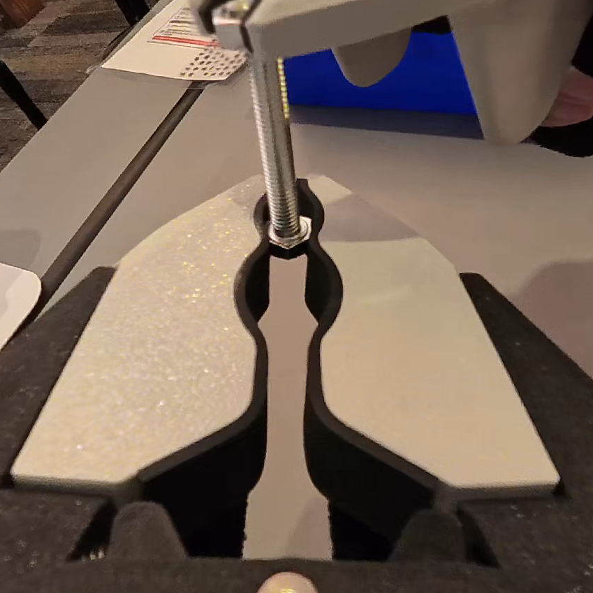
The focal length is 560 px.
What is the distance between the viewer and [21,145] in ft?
6.646

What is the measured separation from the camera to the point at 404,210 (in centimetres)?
37.2

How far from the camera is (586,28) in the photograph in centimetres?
10.4

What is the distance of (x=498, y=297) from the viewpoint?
93mm

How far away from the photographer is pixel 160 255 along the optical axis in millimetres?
98

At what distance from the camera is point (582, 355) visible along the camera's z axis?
11.36 inches

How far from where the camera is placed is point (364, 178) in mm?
400

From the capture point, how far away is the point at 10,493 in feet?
0.216

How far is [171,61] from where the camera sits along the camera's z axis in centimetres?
57.9
